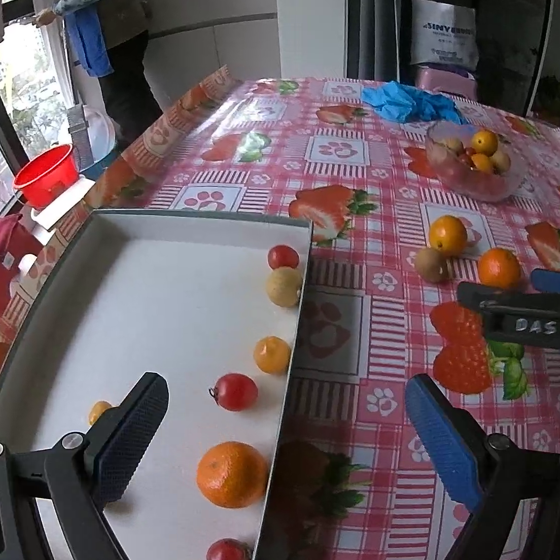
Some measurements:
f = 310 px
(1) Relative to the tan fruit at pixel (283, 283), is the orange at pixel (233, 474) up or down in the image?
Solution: down
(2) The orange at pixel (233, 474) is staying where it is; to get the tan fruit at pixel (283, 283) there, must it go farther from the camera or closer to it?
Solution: closer
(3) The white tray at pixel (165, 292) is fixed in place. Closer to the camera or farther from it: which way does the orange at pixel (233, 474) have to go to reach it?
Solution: farther
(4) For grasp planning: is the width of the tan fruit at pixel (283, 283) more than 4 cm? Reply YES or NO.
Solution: NO
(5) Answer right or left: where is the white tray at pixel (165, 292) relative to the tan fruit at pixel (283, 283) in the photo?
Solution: left
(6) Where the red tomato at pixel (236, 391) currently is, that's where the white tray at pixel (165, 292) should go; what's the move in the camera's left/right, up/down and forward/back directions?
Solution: 6.6 cm to the right / 5.4 cm down / 6.4 cm back
